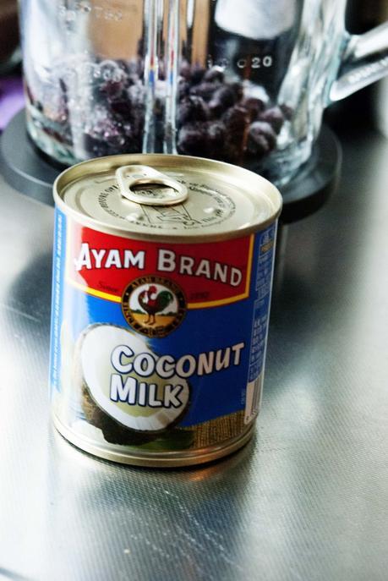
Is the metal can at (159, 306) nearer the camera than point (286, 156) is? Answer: Yes
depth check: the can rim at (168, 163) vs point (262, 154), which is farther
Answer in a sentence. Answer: Point (262, 154) is the more distant one.
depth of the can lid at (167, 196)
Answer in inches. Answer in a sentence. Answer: The depth is 18.4 inches.
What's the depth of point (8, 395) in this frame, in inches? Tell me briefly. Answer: 20.0 inches from the camera.
